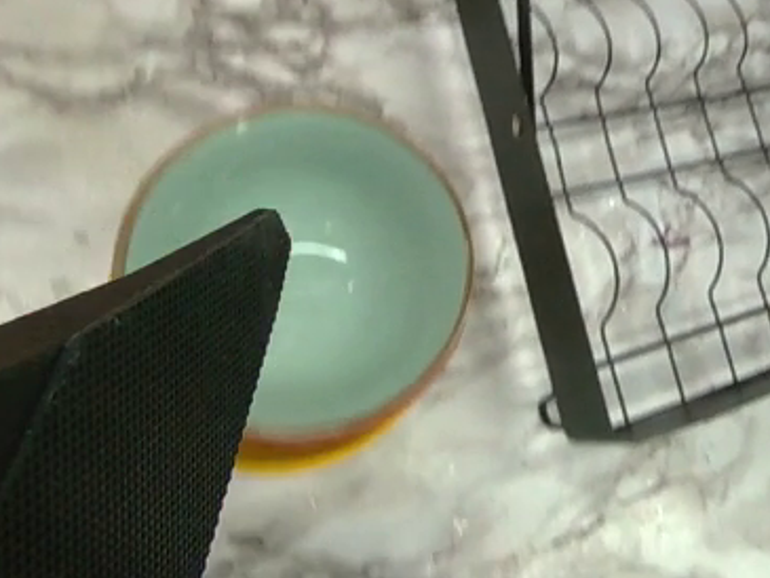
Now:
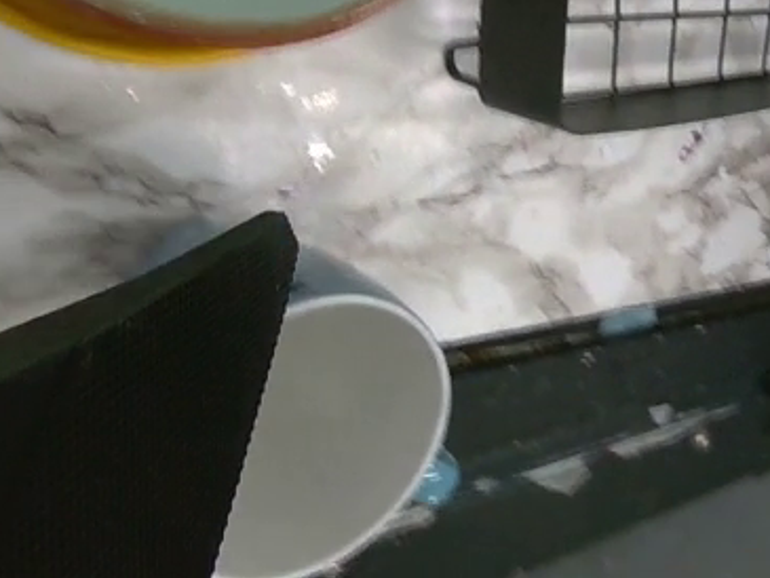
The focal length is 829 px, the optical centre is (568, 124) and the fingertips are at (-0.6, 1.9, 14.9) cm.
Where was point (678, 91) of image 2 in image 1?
[747, 381]
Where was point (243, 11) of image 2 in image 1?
[356, 407]
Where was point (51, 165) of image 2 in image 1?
[266, 573]
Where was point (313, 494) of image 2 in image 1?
out of view
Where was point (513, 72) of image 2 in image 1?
[578, 408]
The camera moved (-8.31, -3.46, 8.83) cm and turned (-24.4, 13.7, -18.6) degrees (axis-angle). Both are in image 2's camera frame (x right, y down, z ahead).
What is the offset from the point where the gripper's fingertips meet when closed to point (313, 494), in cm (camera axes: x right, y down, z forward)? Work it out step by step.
In image 1: out of view, so can't triangulate
Depth ≈ 23.3 cm
Right of the camera ≈ -7.3 cm
Down from the camera ≈ 10.5 cm
Offset = (right, down, depth) − fingertips = (-7.3, 10.5, 23.3) − (-0.6, 1.9, 14.9) = (-6.7, 8.6, 8.4) cm
Would the fingertips close on that exact spot? no
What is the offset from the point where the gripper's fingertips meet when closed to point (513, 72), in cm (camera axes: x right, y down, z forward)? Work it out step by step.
In image 1: (578, 408)
Lens distortion: small
Without the rotation = (578, 408) rotated by (24.4, -13.7, 18.6) degrees = (348, 8)
Disparity in x = 348 − 513 = -165 px
Pixels from centre = 348 − 568 = -220 px
Depth = (focal length × move right − pixels from centre × move ahead) ÷ disparity = (829 × (-8.31) − (-220) × 8.83) ÷ (-165) = (-6888.99 − (-1942.6)) ÷ (-165) = -4946.39 ÷ (-165) = 30.0 cm
Right of the camera = (x − centre x) × depth ÷ focal length = (513 − 568) × 30.0 ÷ 829 = -2.0 cm
Down from the camera = (y − centre y) × depth ÷ focal length = (72 − 124) × 30.0 ÷ 829 = -1.9 cm
Offset = (right, down, depth) − fingertips = (-2.0, -1.9, 30.0) − (-0.6, 1.9, 14.9) = (-1.4, -3.8, 15.1) cm
Would the fingertips close on that exact spot? no
